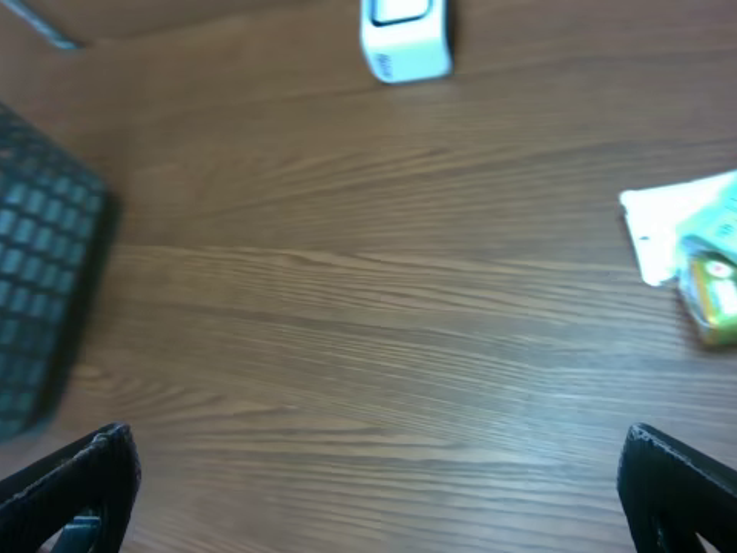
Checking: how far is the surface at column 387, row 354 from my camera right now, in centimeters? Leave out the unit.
46.0

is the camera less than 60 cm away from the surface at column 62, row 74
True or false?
False.

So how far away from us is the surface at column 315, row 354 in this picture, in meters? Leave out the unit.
0.491

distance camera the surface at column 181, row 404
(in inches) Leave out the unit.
21.1

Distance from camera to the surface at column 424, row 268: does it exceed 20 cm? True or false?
True.

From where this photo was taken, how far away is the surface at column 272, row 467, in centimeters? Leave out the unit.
46.8

